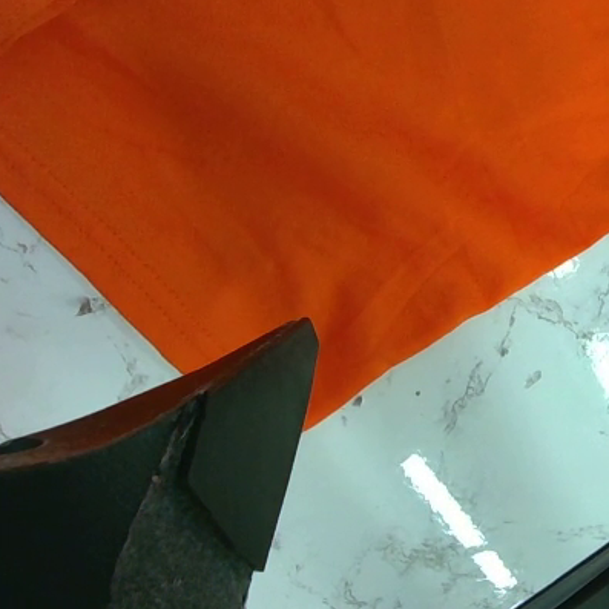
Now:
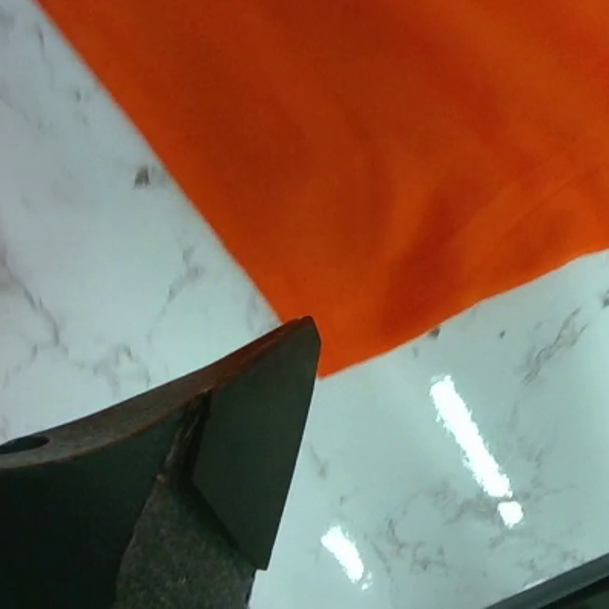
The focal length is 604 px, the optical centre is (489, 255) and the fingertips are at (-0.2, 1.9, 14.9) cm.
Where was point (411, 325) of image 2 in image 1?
[336, 397]
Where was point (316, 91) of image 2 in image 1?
[224, 216]
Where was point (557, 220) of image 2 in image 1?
[444, 290]
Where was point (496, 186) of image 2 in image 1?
[387, 271]
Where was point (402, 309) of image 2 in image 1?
[325, 384]
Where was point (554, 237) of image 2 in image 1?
[444, 304]
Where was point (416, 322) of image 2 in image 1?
[340, 394]
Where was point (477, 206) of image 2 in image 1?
[374, 289]
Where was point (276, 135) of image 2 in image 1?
[195, 256]
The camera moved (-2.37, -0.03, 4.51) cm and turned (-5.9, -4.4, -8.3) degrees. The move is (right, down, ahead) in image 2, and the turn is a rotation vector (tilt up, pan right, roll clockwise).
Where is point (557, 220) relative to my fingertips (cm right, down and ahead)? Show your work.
Match in image 1: (444, 290)
Lens distortion: small
With the camera's turn undone = (444, 290) rotated by (5.9, 4.4, 8.3) degrees = (490, 224)
Disparity in x = 490 − 557 = -67 px
Pixels from centre = 490 − 489 = 1 px
Depth = (focal length × move right − pixels from centre × move ahead) / disparity = (604 × (-2.37) − 1 × 4.51) / (-67) = (-1431.48 − 4.51) / (-67) = -1435.99 / (-67) = 21.4 cm
Right of the camera = (x − centre x) × depth / focal length = (557 − 489) × 21.4 / 604 = 2.4 cm
Down from the camera = (y − centre y) × depth / focal length = (220 − 255) × 21.4 / 604 = -1.2 cm
Offset = (right, down, depth) − fingertips = (2.4, -1.2, 21.4) − (-0.2, 1.9, 14.9) = (2.6, -3.1, 6.5) cm
Would the fingertips close on that exact spot? no
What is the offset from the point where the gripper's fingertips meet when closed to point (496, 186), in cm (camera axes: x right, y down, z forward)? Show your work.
Match in image 1: (387, 271)
Lens distortion: small
With the camera's turn undone = (387, 271) rotated by (5.9, 4.4, 8.3) degrees = (437, 198)
Disparity in x = 437 − 496 = -59 px
Pixels from centre = 437 − 489 = -52 px
Depth = (focal length × move right − pixels from centre × move ahead) / disparity = (604 × (-2.37) − (-52) × 4.51) / (-59) = (-1431.48 − (-234.52)) / (-59) = -1196.96 / (-59) = 20.3 cm
Right of the camera = (x − centre x) × depth / focal length = (496 − 489) × 20.3 / 604 = 0.2 cm
Down from the camera = (y − centre y) × depth / focal length = (186 − 255) × 20.3 / 604 = -2.3 cm
Offset = (right, down, depth) − fingertips = (0.2, -2.3, 20.3) − (-0.2, 1.9, 14.9) = (0.4, -4.2, 5.4) cm
Would the fingertips close on that exact spot? no
